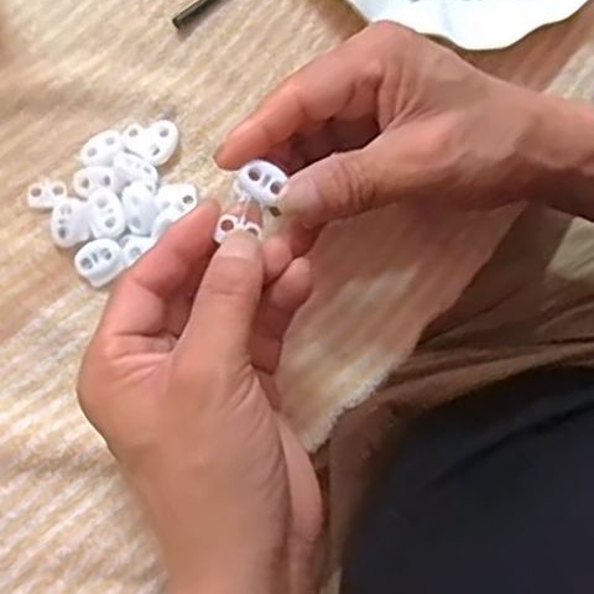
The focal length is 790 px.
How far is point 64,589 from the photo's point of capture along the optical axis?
331mm

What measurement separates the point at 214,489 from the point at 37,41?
9.52 inches

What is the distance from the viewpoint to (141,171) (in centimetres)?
36.2

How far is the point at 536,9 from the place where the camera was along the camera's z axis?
1.297 ft

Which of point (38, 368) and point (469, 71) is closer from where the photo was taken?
point (469, 71)

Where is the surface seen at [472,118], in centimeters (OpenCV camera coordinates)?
(6.6, -6.8, 30.4)

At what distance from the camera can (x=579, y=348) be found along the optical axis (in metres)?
0.439

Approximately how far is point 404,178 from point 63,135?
0.556 ft

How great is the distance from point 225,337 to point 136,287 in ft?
0.161

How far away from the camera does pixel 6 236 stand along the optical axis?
0.355m

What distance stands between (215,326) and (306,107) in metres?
0.097

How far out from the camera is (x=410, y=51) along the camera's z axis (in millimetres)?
306

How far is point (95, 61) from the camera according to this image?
37.5cm

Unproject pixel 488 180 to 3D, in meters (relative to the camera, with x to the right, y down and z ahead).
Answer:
(0.073, -0.045, 0.310)

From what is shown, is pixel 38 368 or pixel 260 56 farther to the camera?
pixel 260 56

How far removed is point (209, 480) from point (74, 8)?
25.2 centimetres

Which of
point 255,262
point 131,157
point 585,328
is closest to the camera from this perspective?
point 255,262

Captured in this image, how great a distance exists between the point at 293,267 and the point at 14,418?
0.139 m

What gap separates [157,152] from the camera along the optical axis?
0.368 m

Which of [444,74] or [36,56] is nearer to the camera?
[444,74]

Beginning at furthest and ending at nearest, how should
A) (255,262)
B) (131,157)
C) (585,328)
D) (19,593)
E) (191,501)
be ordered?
1. (585,328)
2. (131,157)
3. (19,593)
4. (255,262)
5. (191,501)

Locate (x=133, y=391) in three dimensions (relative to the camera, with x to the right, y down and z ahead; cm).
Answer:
(-5.9, 3.3, 28.4)

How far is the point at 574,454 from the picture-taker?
1.244 feet
